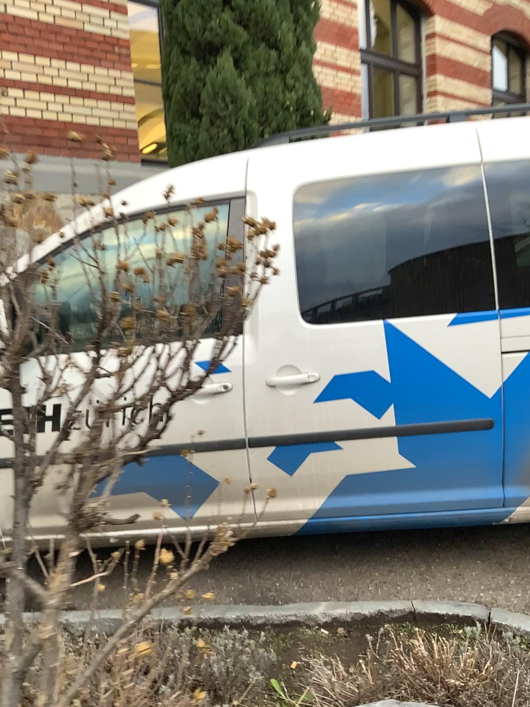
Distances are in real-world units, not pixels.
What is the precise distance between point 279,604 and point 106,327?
1.52 meters

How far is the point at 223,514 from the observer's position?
1220mm

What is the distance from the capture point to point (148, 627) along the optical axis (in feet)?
6.19

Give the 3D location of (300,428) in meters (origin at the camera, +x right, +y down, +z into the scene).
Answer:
(0.13, 0.28, 2.35)

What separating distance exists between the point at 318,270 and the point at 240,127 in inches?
95.0

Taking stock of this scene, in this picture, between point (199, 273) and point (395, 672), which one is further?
point (395, 672)

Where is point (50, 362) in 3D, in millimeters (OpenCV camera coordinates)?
(-511, 22, 1506)

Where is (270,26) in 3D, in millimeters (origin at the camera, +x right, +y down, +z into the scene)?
(39, -2270, 4394)

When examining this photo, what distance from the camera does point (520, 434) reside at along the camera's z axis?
2.33 m

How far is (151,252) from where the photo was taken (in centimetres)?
124

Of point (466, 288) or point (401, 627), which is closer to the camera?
point (401, 627)

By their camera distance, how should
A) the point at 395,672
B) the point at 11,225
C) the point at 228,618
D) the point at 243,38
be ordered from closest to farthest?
the point at 11,225, the point at 395,672, the point at 228,618, the point at 243,38

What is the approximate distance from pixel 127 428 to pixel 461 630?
5.01ft

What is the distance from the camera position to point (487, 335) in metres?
2.28

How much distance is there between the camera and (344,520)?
7.89 feet

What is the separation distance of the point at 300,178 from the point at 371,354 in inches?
27.7

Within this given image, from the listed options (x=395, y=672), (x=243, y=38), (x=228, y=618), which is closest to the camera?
(x=395, y=672)

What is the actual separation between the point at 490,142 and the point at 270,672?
1.96m

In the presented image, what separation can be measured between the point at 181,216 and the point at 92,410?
46cm

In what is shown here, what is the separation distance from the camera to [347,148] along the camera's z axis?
2376 mm

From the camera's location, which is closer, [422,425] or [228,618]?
[228,618]

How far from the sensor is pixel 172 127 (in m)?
4.61

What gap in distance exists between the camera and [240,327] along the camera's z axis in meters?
1.04
